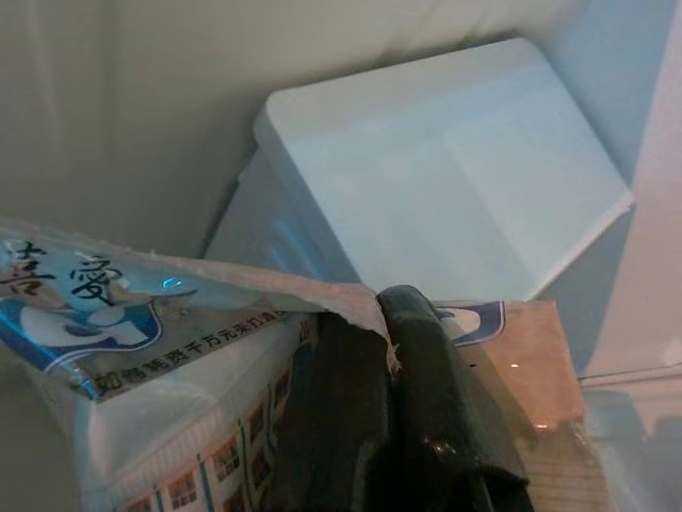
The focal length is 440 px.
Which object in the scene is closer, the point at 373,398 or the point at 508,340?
the point at 373,398

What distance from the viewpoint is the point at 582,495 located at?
76 mm

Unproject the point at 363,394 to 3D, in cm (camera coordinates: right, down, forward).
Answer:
(0.3, 1.9, 6.1)

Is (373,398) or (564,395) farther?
(564,395)

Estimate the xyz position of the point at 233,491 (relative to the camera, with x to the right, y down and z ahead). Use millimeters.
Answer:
(-18, 38, 70)

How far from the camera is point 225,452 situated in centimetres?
7.1

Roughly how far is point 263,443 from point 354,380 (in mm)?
25

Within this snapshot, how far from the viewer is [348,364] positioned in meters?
0.067

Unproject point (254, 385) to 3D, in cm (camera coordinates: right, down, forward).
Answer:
(-1.6, 2.3, 7.6)

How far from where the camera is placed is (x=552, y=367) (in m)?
0.085

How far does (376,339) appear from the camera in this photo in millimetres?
72

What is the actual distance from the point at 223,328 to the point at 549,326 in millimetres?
66

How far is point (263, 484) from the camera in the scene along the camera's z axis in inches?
2.91

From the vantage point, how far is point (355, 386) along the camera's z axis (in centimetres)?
6.2

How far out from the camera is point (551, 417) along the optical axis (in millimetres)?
81

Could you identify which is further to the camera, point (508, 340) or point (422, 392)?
point (508, 340)

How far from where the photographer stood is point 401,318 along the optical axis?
0.080 m

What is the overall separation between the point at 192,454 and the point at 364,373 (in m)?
0.030

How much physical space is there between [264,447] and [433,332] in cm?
3.6
